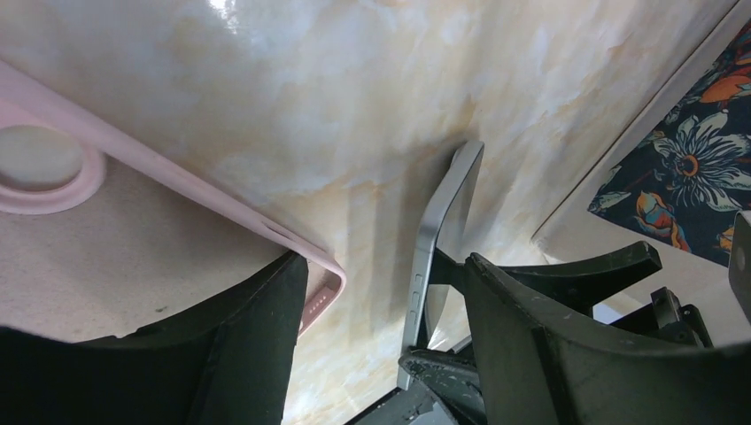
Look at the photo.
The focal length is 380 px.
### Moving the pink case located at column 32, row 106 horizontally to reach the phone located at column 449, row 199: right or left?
Right.

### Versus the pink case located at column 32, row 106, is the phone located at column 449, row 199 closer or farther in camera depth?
Farther.

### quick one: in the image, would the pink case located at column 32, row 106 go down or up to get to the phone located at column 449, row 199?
Down.

